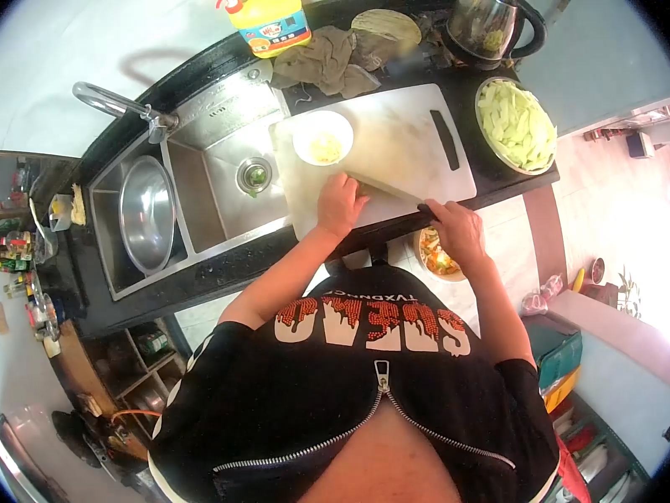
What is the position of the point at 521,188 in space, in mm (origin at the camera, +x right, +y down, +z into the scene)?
(440, -148, 479)

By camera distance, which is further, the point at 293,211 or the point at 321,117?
the point at 293,211

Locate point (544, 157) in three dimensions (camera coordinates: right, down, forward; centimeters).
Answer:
(45.0, -20.1, 38.9)

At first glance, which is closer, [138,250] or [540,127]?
[540,127]

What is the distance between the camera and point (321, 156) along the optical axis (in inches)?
18.79

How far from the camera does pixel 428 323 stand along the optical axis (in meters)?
0.257

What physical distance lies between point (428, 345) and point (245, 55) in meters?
0.717

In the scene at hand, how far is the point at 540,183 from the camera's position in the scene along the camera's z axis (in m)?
0.472

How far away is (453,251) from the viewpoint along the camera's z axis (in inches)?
15.42

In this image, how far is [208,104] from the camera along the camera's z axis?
0.531 m

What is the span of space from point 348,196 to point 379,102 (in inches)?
9.34

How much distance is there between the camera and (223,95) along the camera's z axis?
53.4 cm

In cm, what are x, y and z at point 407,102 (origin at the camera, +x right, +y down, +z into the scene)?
(16.0, -32.2, 48.0)

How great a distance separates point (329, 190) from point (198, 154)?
1.782ft

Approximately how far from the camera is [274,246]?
0.554m

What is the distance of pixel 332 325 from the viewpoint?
0.250 meters

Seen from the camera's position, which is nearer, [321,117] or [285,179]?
[321,117]

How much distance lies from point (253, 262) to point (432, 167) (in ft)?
1.436

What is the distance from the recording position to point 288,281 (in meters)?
0.389

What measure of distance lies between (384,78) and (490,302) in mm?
517

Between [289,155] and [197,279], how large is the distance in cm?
37.4
